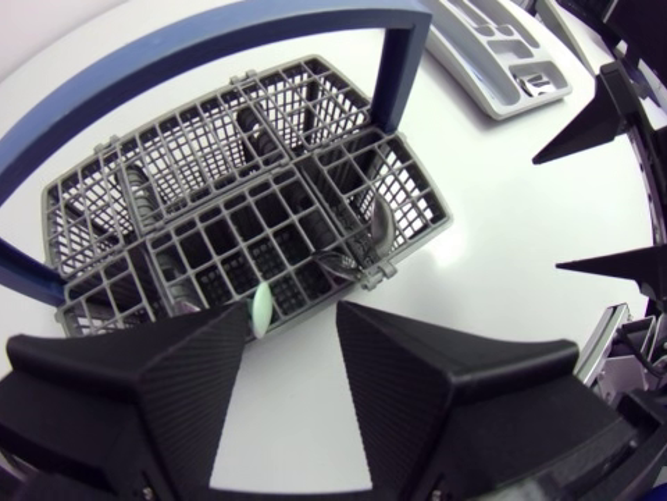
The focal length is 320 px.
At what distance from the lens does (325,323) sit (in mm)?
263

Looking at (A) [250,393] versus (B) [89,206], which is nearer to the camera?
(B) [89,206]

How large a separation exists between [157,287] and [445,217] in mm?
157

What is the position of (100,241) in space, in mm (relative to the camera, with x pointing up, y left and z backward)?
(3, 123, -135)

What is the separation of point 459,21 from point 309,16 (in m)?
0.452

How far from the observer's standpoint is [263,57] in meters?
0.337

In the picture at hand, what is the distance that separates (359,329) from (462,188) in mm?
278

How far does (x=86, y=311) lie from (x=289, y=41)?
1.295 feet

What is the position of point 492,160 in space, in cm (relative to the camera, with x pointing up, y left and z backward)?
(10.4, -19.8, -34.0)

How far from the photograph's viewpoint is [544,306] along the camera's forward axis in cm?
29.9

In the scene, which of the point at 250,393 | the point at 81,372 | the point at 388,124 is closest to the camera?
the point at 81,372

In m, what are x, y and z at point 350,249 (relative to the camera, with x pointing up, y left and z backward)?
(0.000, -0.009, -0.154)

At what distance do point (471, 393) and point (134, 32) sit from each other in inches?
22.35

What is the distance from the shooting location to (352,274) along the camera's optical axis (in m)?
0.149

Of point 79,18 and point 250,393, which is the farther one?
point 79,18

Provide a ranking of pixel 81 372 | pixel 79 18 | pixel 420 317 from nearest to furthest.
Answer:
pixel 81 372 < pixel 420 317 < pixel 79 18

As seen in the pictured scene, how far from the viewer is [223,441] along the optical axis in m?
0.221

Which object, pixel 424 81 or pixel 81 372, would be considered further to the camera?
pixel 424 81

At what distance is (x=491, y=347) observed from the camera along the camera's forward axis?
57 millimetres

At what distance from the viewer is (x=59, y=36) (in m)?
0.317

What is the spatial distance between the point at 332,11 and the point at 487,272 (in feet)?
0.949

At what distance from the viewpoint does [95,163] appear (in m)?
0.150

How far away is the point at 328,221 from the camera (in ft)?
0.515
